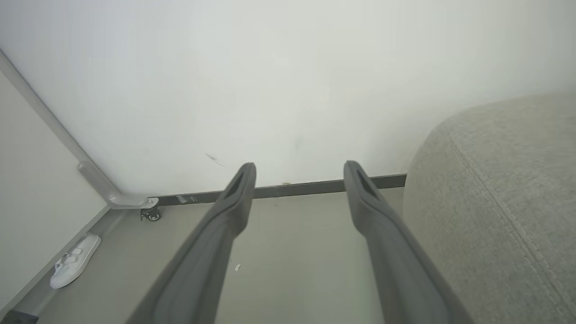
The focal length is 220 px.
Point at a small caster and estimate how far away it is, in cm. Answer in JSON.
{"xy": [153, 214], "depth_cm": 76.2}
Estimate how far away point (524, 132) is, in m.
0.199
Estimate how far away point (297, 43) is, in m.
0.438
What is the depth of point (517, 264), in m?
0.144
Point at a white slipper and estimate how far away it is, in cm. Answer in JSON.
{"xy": [74, 261], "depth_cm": 65.2}
